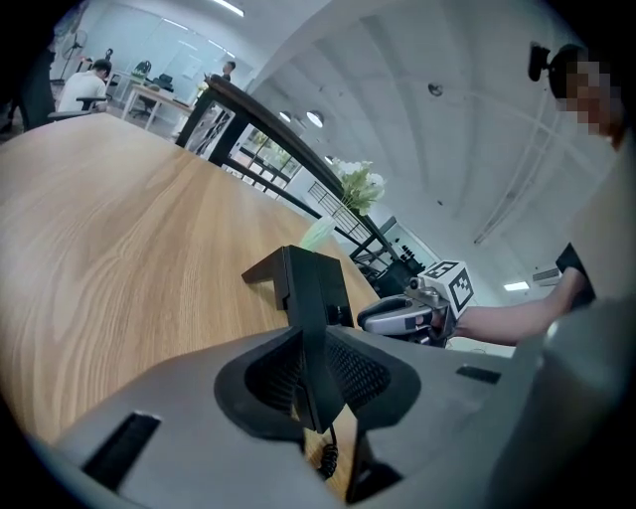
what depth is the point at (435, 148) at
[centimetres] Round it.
249

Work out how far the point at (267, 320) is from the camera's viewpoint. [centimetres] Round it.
18

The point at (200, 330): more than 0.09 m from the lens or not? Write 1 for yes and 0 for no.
1

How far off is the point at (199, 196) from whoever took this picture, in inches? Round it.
10

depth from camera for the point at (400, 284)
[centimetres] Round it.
192

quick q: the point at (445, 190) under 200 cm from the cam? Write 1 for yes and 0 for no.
0

